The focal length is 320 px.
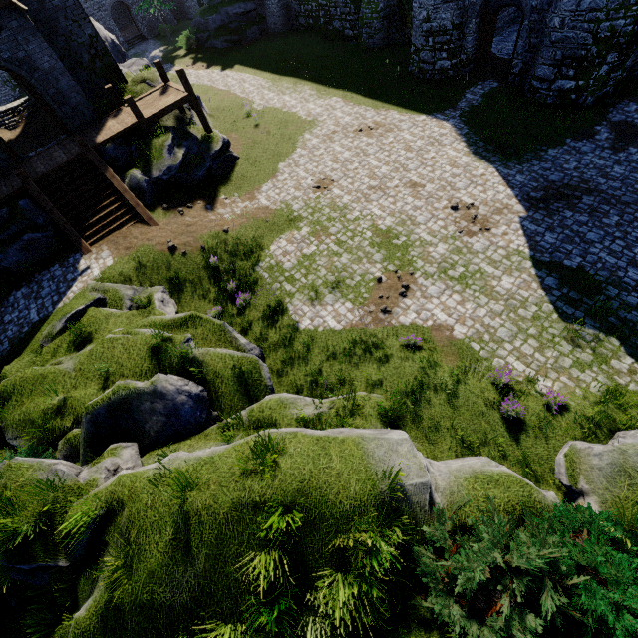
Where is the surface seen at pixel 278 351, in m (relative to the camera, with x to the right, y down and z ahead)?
(-1.50, 1.20, 11.86)

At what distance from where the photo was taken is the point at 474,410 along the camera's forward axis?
8.96m

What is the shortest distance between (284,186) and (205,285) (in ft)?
24.3

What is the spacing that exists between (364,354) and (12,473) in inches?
372

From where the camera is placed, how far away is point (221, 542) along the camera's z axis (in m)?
5.65

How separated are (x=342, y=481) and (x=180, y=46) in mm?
48394

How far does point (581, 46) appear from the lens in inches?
600

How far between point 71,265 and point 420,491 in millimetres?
16140

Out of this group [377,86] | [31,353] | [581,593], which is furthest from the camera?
[377,86]

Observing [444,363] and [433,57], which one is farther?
[433,57]

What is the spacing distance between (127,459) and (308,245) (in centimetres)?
1046

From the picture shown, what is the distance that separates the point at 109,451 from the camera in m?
7.78

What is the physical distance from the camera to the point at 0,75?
38531mm

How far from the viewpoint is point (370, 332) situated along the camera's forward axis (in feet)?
37.6

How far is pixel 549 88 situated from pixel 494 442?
19.4 meters

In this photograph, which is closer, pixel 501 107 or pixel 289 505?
pixel 289 505

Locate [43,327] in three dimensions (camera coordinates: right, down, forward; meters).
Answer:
(-10.58, 0.33, 12.24)

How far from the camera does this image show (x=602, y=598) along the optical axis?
200 inches

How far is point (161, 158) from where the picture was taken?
625 inches

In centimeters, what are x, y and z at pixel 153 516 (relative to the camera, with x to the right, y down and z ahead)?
(-306, 364, 588)

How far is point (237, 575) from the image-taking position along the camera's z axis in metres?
5.39

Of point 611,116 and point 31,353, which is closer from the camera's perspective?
point 31,353

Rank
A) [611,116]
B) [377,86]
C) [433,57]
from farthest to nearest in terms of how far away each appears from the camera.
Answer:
[377,86] > [433,57] > [611,116]
